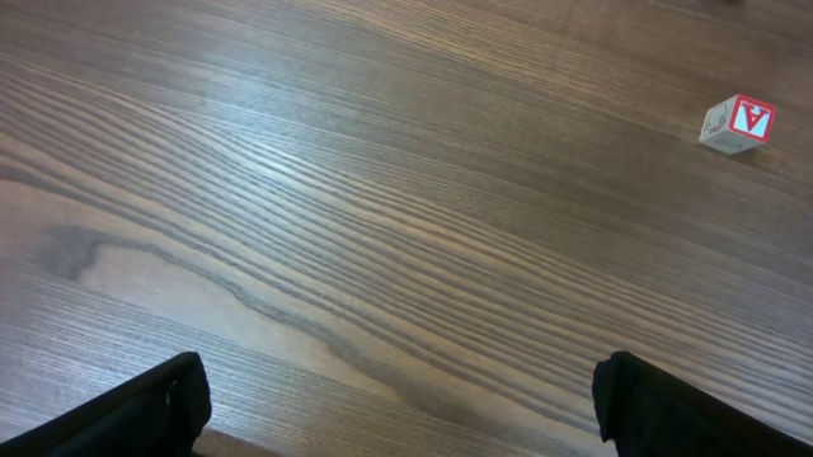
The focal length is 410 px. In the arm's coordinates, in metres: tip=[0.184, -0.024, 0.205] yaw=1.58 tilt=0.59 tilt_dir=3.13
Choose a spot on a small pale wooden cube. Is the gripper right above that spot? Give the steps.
Small pale wooden cube: pixel (738, 122)
Where the gripper would land: (403, 312)
Offset right in the picture ≈ 0.245 m
Offset up in the picture ≈ 0.141 m
Picture right, in the arm's axes = (cos(yaw), sin(yaw)) = (cos(1.58), sin(1.58)) = (-0.009, 1.000)
Picture up, in the arm's axes = (-sin(yaw), cos(yaw)) = (-1.000, -0.009)
Move = offset right · picture right + offset up · picture up = 0.245 · (-0.009, 1.000) + 0.141 · (-1.000, -0.009) = (-0.143, 0.244) m
Target = tip + move = (0.184, -0.024) + (-0.143, 0.244) = (0.041, 0.220) m
Length of the move = √((-0.143)² + 0.244²) = 0.283 m
Lined up (within 0.02 m)? 0.283 ≥ 0.02, so no
